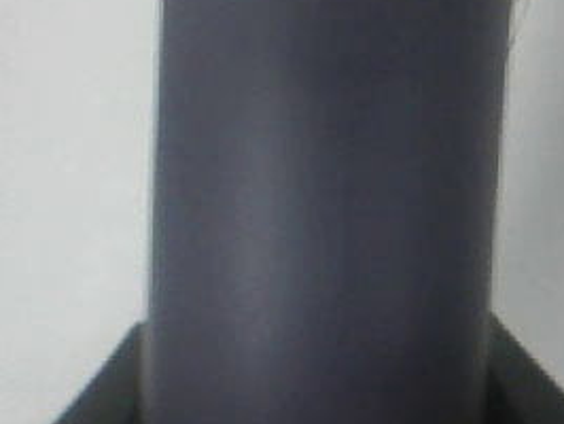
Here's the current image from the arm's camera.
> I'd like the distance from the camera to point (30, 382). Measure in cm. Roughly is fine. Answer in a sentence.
That's 35 centimetres.
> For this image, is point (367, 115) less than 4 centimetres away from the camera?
No
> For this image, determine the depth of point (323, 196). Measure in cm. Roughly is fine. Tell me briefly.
8 centimetres from the camera.
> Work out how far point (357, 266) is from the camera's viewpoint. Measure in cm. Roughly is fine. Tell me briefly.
Estimated at 8 centimetres.
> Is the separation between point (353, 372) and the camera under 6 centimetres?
No
